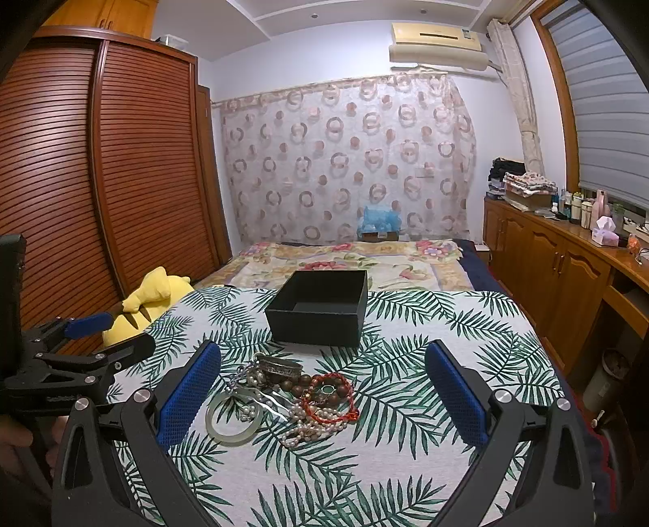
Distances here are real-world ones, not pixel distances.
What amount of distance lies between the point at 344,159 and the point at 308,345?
198.9cm

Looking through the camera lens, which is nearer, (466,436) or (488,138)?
(466,436)

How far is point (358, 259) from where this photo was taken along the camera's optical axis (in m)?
1.375

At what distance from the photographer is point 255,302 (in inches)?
18.63

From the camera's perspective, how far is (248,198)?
7.510 feet

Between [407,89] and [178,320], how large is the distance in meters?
2.259

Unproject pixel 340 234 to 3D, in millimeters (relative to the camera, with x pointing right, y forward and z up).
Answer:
(150, 2271, 357)

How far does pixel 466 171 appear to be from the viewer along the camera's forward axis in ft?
5.804

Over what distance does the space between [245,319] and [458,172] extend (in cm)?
210.2

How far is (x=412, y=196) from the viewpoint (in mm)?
1998

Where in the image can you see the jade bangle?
(234,420)

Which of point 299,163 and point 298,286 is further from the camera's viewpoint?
point 299,163

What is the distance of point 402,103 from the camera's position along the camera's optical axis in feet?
5.502

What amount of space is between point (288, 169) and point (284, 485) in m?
2.268

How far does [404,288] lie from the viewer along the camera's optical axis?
1.023 m

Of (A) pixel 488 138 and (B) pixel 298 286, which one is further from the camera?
(A) pixel 488 138

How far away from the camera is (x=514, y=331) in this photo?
28.5 centimetres

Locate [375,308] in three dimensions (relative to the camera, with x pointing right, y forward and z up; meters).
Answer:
(0.086, 0.406, -0.058)
